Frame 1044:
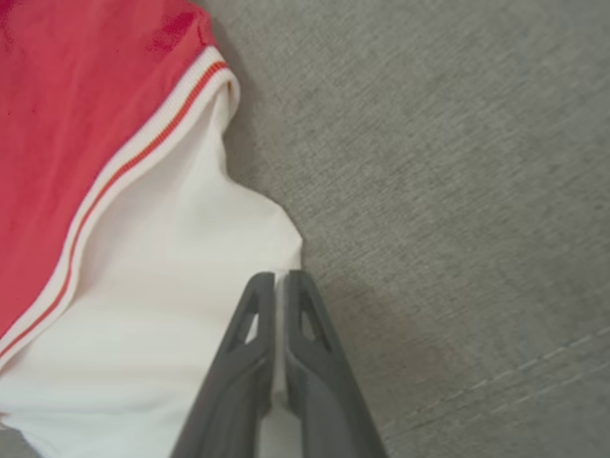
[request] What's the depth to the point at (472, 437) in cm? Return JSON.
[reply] {"answer_cm": 10.7}
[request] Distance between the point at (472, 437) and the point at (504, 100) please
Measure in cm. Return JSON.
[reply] {"answer_cm": 8.3}
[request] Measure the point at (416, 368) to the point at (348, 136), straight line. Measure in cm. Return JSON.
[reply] {"answer_cm": 6.6}
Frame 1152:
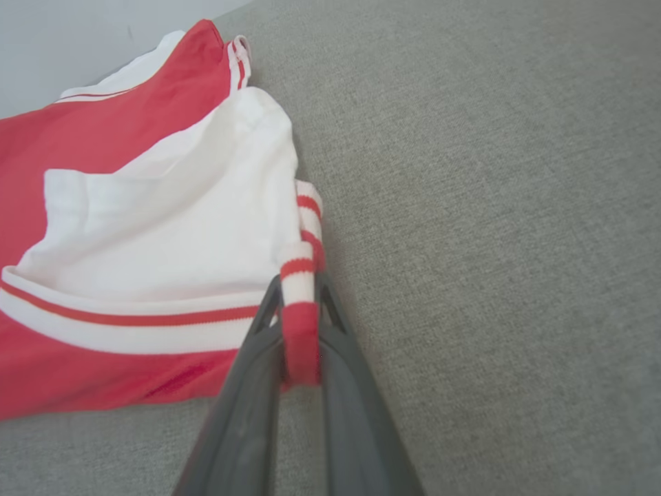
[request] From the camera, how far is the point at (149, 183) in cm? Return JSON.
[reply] {"answer_cm": 14.3}
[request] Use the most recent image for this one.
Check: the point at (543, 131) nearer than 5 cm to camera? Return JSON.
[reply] {"answer": false}
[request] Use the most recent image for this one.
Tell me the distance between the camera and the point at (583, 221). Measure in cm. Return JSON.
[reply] {"answer_cm": 10.7}
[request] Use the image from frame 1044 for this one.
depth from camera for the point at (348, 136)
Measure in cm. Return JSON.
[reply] {"answer_cm": 12.7}
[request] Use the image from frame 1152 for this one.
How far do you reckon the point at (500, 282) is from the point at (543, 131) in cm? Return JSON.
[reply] {"answer_cm": 6.4}
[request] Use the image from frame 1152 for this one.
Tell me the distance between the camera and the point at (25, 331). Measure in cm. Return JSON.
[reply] {"answer_cm": 13.0}
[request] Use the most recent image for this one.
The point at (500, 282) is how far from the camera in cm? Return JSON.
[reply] {"answer_cm": 10.5}
